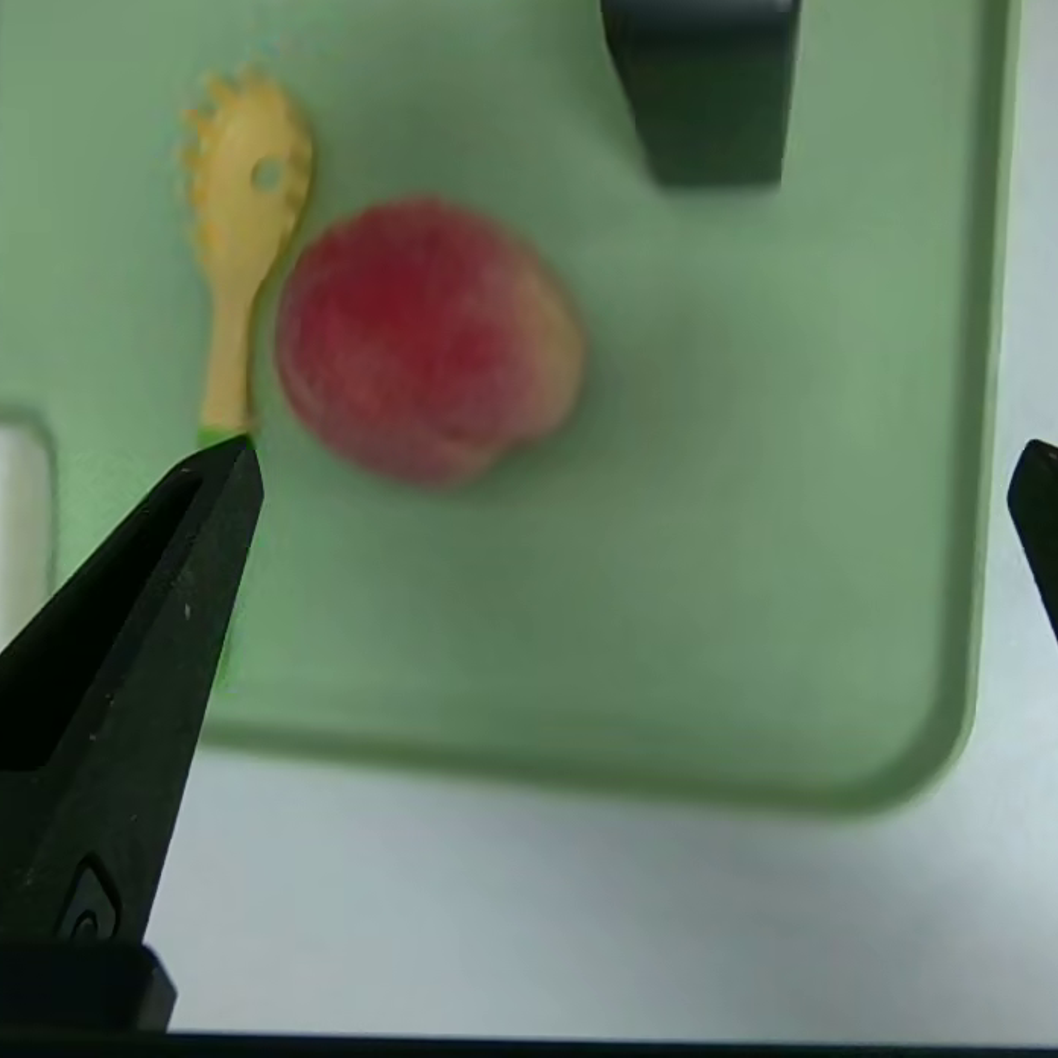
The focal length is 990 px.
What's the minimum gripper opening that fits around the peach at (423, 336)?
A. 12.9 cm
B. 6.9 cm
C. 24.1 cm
B
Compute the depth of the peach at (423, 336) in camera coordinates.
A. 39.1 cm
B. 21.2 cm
B
